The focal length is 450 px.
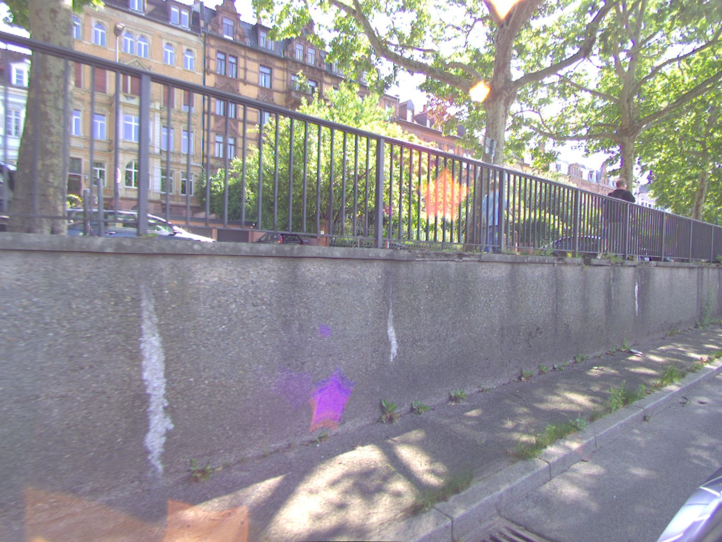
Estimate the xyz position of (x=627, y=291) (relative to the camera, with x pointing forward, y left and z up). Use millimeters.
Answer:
(7471, -4393, -322)

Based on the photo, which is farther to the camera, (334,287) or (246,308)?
(334,287)

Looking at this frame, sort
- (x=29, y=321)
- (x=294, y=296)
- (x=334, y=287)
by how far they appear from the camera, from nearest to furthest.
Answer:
1. (x=29, y=321)
2. (x=294, y=296)
3. (x=334, y=287)

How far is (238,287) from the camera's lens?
3.01m

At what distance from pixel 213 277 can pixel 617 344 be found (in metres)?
6.78

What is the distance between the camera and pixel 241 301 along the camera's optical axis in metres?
3.02

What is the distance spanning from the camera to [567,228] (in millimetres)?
6486

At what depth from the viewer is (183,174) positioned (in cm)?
4443

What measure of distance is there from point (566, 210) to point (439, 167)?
278cm

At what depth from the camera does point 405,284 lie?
4.07 meters

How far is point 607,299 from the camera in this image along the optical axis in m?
6.95

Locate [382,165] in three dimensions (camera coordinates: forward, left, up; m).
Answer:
(4.03, -0.20, 0.91)

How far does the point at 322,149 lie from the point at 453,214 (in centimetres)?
177

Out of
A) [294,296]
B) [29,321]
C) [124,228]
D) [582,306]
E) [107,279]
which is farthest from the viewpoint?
[124,228]

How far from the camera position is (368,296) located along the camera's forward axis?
3.78 m

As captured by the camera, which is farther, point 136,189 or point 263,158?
point 136,189

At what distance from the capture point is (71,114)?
2.42m

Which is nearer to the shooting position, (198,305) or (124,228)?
(198,305)

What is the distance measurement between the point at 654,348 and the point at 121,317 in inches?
313

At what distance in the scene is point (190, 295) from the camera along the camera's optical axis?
9.18 ft

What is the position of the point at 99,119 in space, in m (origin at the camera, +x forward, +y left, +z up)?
(2.53, 1.50, 0.84)

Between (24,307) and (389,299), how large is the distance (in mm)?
2582

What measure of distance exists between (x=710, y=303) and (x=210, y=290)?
482 inches
